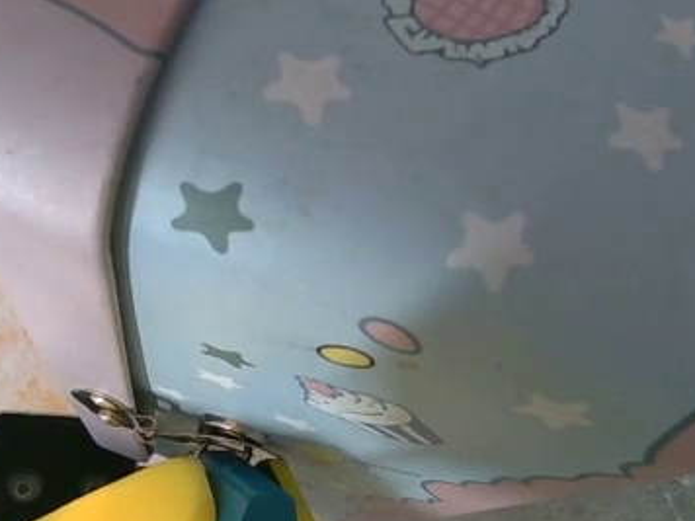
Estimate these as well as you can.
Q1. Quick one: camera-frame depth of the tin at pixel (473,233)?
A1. 59 mm

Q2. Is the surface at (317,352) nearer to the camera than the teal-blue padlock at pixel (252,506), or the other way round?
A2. the surface at (317,352)

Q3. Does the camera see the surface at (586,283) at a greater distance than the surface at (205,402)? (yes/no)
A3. no

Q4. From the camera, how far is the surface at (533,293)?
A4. 60 mm

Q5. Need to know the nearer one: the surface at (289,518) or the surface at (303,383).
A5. the surface at (303,383)

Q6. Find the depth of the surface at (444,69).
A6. 62 mm

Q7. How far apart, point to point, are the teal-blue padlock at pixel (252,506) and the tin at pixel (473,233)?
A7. 69 mm

